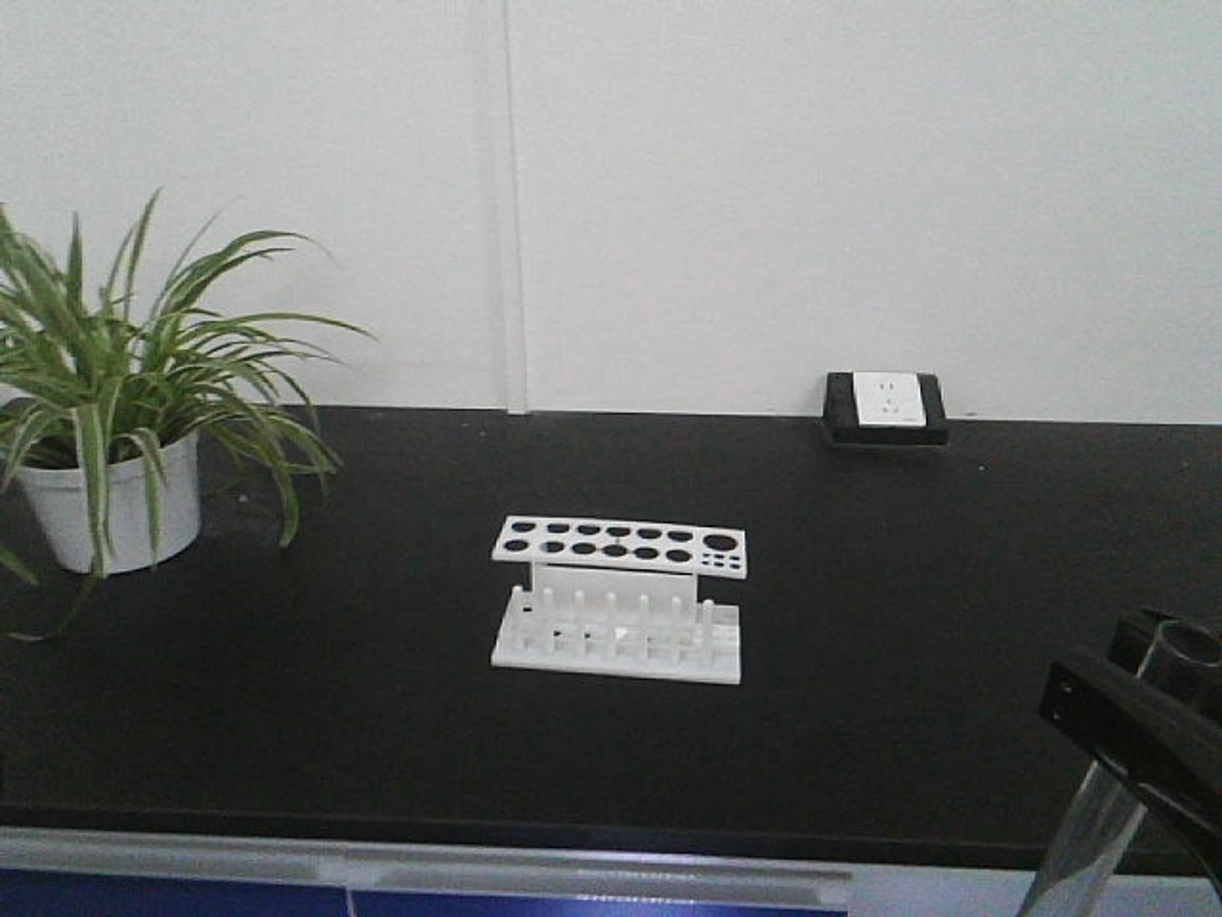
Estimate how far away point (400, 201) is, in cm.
121.7
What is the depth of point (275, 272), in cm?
126.9
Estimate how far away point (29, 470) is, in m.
0.901
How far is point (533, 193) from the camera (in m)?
1.201
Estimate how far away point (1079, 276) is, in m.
1.218
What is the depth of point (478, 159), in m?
1.185
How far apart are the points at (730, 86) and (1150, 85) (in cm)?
49.1
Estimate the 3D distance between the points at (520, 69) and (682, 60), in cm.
19.7
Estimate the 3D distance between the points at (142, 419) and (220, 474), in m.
0.209
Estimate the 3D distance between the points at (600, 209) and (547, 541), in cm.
53.9
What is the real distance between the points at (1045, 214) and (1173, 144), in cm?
15.5
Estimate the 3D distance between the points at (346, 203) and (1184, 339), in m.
1.113
